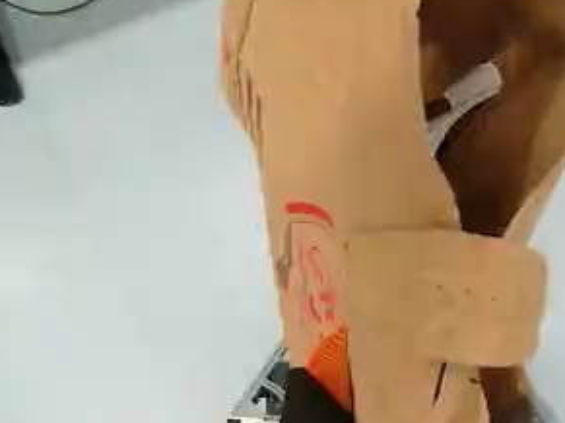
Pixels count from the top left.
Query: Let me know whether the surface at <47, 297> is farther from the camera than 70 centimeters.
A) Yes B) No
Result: A
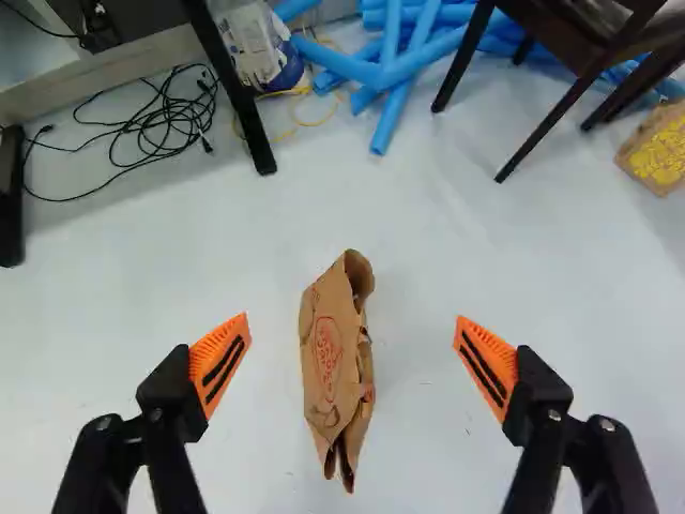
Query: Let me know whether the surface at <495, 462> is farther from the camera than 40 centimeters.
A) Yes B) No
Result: A
